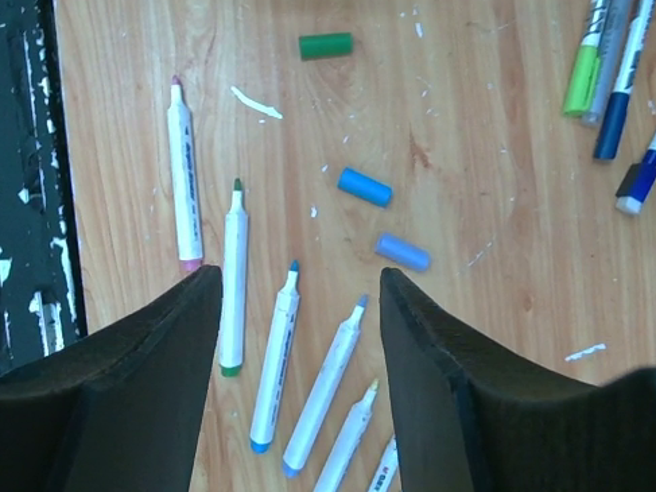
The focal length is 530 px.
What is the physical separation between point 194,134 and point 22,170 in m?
0.101

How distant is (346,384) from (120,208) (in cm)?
16.8

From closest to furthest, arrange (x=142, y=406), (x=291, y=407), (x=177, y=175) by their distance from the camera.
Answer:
1. (x=142, y=406)
2. (x=177, y=175)
3. (x=291, y=407)

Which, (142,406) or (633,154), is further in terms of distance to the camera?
(633,154)

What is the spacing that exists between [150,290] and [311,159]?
0.121m

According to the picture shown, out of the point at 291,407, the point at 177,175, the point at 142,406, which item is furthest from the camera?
the point at 291,407

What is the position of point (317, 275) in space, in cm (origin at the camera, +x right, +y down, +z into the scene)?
(-0.6, 1.7, 31.1)

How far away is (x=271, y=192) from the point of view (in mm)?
306

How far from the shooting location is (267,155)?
0.304 metres

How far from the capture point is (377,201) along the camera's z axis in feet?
0.993

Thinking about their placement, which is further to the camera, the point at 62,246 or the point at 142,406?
the point at 62,246

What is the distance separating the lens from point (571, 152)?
31.7 centimetres

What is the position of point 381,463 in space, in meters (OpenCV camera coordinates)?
(0.031, 0.126, 0.314)

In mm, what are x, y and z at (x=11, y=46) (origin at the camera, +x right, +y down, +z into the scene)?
(-183, -115, 291)

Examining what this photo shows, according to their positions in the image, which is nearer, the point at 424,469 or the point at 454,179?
the point at 424,469

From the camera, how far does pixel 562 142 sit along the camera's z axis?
316 millimetres

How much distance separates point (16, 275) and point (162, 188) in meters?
0.097

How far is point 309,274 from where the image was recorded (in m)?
0.310

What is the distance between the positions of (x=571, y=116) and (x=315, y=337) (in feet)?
0.669

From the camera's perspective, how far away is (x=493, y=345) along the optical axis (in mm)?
92

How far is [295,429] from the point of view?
1.020ft

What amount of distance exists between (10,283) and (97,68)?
0.439 ft

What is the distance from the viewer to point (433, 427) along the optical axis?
0.084 m
